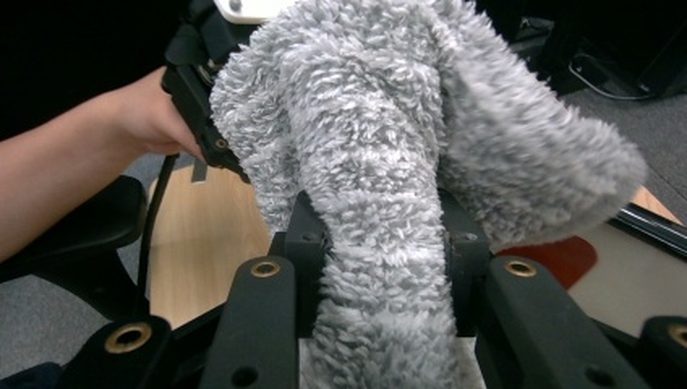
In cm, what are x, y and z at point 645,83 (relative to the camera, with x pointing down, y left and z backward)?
(-41.2, -111.9, -128.4)

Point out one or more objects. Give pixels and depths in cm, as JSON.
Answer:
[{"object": "cloth", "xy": [389, 187], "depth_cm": 8.1}]

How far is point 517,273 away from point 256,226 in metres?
0.405

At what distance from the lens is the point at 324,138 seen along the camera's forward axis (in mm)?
84

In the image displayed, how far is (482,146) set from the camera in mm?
87

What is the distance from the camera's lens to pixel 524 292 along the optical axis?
6.6cm

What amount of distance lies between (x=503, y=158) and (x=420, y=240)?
3.0 centimetres

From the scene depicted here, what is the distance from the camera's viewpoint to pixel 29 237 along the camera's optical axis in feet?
1.057

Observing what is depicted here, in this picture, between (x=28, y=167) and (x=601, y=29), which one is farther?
(x=601, y=29)

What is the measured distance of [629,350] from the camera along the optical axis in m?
0.062

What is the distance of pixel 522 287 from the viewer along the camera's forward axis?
6.7 centimetres

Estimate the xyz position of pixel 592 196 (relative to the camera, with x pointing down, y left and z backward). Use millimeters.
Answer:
(0, -62, -86)

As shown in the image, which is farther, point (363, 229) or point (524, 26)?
point (524, 26)

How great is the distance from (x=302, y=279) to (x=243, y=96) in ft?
0.174

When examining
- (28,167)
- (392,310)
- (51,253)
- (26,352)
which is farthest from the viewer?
(26,352)

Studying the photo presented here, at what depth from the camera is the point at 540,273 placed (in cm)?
7.2

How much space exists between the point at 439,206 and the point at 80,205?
36.1 centimetres

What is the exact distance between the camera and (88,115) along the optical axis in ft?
0.888
